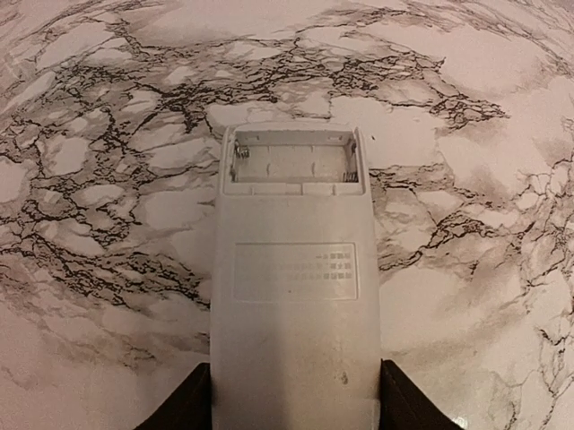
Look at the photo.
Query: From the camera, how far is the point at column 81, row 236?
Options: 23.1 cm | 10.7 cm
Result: 10.7 cm
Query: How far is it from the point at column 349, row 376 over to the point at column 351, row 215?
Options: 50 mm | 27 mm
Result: 50 mm
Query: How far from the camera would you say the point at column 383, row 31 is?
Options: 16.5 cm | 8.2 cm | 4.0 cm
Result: 16.5 cm
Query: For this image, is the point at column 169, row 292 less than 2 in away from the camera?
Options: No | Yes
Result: No
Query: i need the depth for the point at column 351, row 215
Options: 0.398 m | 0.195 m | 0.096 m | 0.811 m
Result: 0.096 m
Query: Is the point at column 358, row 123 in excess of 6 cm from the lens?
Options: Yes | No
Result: Yes
